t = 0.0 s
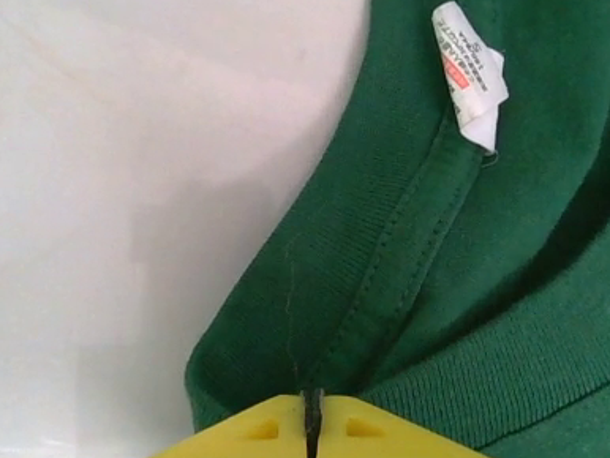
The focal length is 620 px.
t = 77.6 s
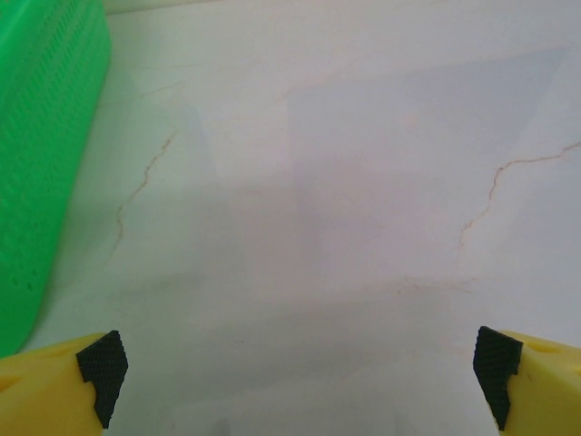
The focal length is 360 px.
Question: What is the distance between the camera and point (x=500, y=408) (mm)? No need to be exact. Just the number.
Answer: 83

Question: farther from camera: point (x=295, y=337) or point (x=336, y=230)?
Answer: point (x=336, y=230)

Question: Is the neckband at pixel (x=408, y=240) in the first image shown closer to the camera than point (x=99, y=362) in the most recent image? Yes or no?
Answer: No.

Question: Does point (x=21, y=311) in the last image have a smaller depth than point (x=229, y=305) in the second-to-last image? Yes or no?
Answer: No.

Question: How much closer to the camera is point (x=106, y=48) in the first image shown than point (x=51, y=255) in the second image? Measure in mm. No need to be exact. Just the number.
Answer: 50

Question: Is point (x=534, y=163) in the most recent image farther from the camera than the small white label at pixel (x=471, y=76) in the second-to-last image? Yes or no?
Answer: Yes.

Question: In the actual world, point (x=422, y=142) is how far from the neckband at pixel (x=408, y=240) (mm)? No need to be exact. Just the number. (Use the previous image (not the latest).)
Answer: 22

